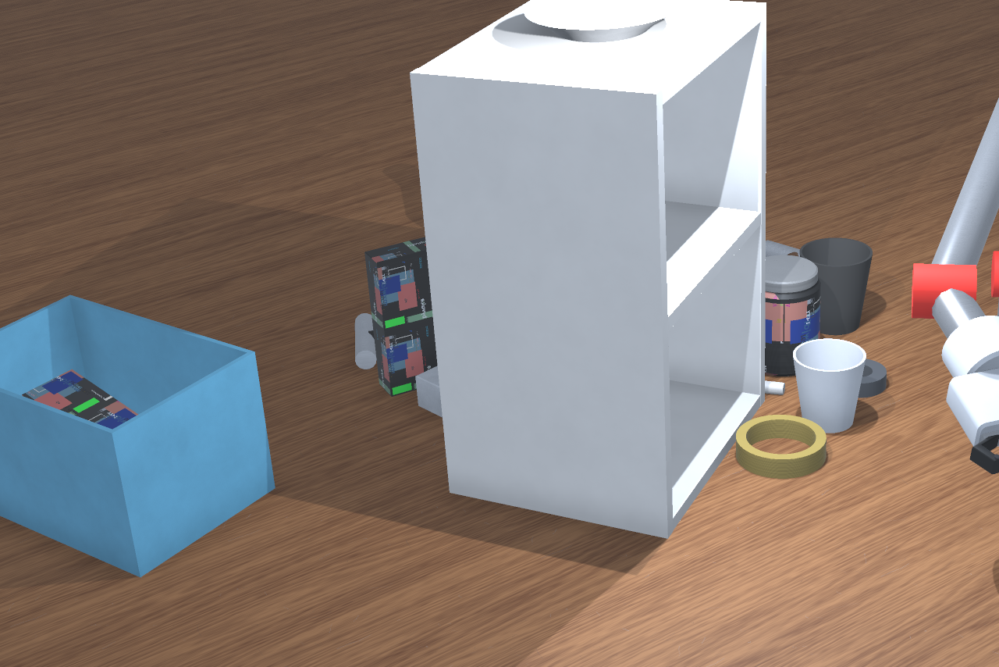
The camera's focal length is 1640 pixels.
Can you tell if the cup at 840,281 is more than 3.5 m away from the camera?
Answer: no
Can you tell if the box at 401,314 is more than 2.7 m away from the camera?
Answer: no
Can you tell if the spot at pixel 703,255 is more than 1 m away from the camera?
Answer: yes
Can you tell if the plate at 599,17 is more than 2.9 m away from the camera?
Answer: no
